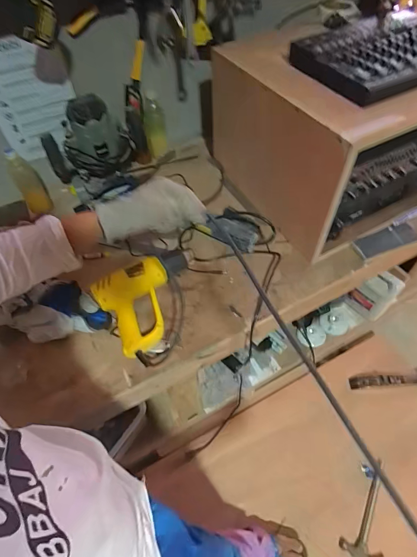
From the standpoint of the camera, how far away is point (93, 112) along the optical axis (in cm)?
82.0

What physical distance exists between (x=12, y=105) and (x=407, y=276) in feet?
4.593

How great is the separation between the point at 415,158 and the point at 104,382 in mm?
831

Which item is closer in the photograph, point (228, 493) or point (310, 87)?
point (310, 87)

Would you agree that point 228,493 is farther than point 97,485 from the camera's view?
Yes

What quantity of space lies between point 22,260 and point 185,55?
30.54 inches

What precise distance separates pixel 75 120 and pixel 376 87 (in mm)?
683

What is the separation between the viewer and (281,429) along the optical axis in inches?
50.76

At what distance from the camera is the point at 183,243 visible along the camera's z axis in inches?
33.87

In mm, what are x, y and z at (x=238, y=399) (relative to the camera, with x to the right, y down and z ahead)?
(115, 454, 1237)

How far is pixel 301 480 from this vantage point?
1.202 m

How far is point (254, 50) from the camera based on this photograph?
790 mm

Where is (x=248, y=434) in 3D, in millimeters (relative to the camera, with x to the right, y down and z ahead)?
(154, 592, 1244)

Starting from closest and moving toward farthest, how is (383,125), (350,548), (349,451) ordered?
(383,125)
(350,548)
(349,451)

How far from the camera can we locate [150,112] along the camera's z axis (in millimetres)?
968

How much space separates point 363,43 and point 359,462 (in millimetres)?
1304

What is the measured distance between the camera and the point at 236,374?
113.2cm

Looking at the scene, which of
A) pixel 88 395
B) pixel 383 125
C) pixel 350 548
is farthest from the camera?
pixel 350 548

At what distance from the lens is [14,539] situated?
0.717 ft

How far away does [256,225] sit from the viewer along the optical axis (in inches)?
34.05

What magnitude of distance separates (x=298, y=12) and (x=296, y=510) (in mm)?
1505

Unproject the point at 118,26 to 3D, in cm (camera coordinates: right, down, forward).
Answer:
(-21.3, -59.5, 77.4)
